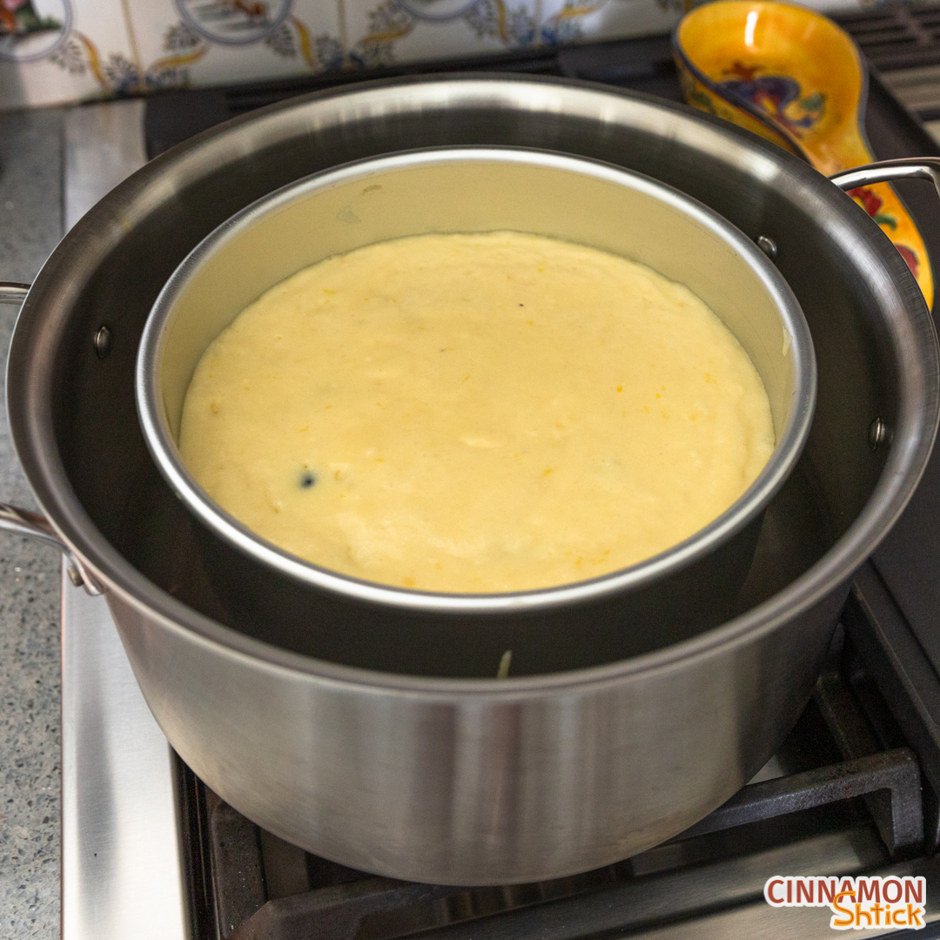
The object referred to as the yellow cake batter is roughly 191 mm long.
